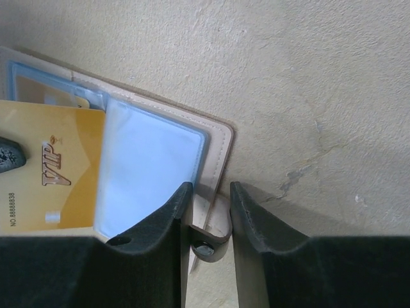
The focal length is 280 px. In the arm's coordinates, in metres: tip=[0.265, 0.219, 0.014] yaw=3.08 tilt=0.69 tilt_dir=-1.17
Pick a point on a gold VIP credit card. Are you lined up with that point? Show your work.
Gold VIP credit card: pixel (47, 169)
Spot straight below the gripper: (212, 185)
Error right in the image ~ -0.094 m
Error up in the image ~ 0.005 m
Image right, in the arm's axes = (cos(yaw), sin(yaw)) = (cos(3.08), sin(3.08)) = (-0.998, 0.062)
Image up, in the arm's axes = (-sin(yaw), cos(yaw)) = (-0.062, -0.998)
Move = error right * image right + error up * image up = -0.094 * (-0.998, 0.062) + 0.005 * (-0.062, -0.998) = (0.094, -0.011) m
Goal = tip + move = (0.265, 0.219) + (0.094, -0.011) = (0.359, 0.208) m
Length of the move = sqrt(0.094**2 + (-0.011)**2) = 0.095 m
Lined up (within 0.02 m)? 0.095 >= 0.02, so no
